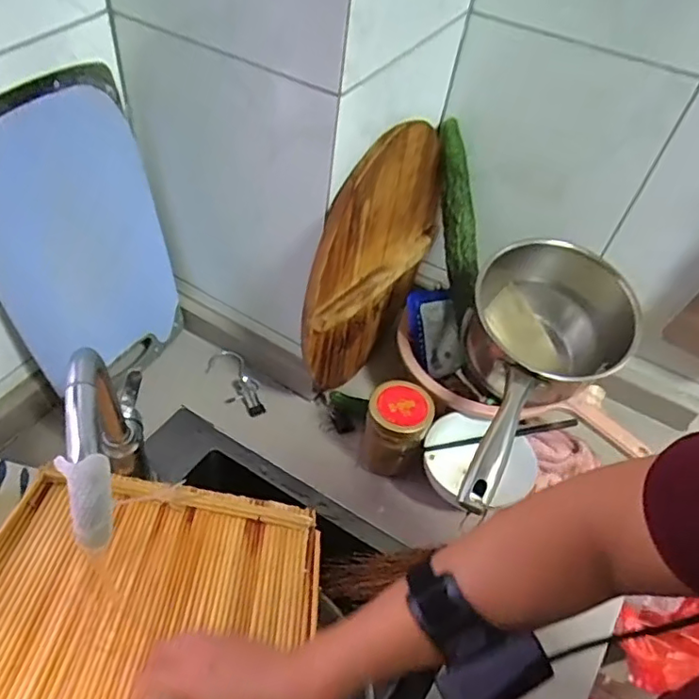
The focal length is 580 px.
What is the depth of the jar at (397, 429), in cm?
67.1
